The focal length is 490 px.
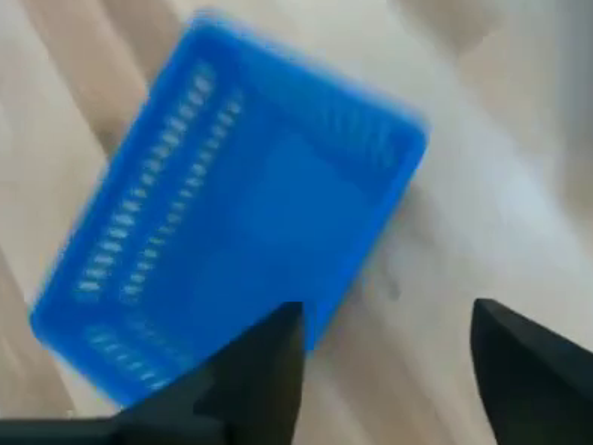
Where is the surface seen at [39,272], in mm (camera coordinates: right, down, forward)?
(-155, 31, 312)

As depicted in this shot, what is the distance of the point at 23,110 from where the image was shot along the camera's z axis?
340mm

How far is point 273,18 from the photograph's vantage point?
0.933 ft

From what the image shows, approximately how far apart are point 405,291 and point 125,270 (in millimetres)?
144

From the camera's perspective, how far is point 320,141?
0.260 metres

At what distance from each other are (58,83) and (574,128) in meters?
0.308

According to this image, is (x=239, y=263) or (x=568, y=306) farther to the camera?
(x=239, y=263)

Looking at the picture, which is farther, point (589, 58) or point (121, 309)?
point (121, 309)

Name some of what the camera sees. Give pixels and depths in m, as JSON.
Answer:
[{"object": "mid-table blue basket", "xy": [225, 211], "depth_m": 0.274}]

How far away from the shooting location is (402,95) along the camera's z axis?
251mm

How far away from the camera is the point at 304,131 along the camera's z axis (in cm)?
26.3

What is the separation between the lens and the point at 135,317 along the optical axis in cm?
27.6

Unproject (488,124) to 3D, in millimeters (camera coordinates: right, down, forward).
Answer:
(94, -48, 233)

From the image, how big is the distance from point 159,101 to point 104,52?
12.8 centimetres

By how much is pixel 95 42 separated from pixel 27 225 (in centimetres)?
12.3

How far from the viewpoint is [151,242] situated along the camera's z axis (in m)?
0.269

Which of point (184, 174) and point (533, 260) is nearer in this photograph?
point (533, 260)

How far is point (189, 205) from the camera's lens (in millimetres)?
278
